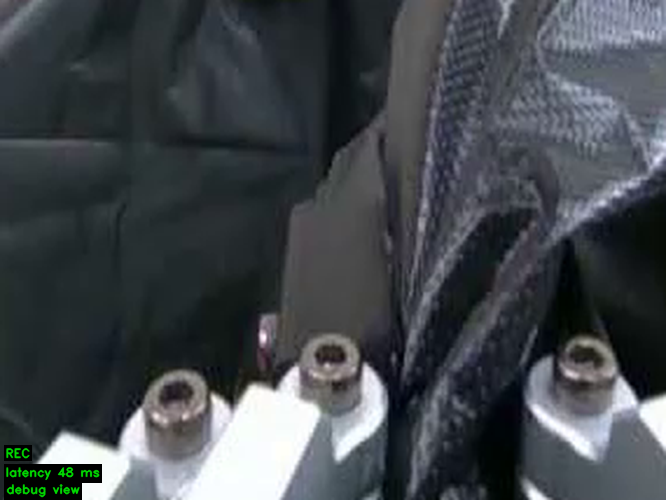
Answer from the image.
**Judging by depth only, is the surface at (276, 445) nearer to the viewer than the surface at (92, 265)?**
Yep

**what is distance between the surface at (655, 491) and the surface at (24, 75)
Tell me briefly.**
I'd say 263 millimetres.

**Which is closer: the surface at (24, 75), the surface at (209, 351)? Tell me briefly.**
That would be the surface at (24, 75).

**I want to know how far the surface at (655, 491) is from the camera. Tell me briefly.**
79 millimetres, roughly.

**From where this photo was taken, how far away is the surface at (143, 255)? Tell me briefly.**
Approximately 342 millimetres.

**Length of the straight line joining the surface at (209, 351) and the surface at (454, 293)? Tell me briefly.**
About 284 millimetres.

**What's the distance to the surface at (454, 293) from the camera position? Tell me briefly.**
Its depth is about 99 millimetres.

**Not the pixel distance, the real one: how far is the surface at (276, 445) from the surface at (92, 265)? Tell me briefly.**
They're about 261 millimetres apart.

